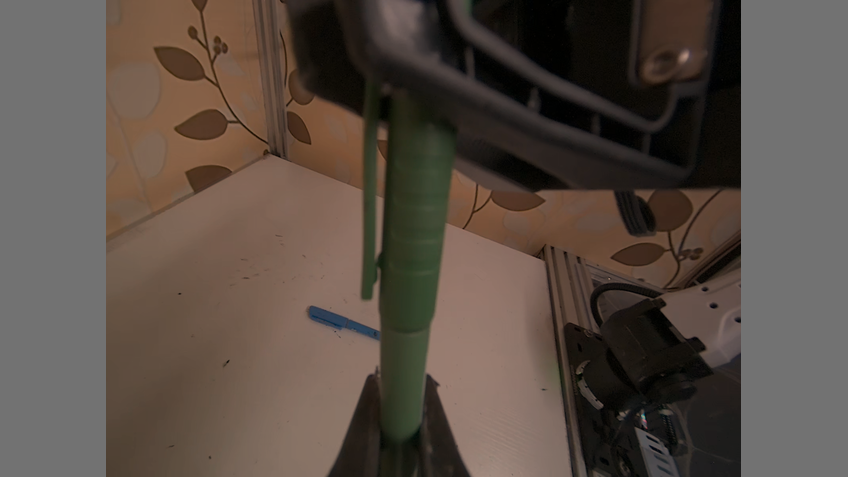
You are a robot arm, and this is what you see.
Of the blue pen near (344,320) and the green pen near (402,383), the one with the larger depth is the blue pen.
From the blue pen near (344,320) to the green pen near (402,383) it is 33.0 centimetres.
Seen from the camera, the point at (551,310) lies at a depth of 50.4 centimetres.
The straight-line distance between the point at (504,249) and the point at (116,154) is 70.6 centimetres.
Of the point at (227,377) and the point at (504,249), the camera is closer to the point at (227,377).
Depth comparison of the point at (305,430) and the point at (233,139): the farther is the point at (233,139).
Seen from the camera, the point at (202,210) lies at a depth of 45.7 centimetres.
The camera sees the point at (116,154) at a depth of 36.6 centimetres.
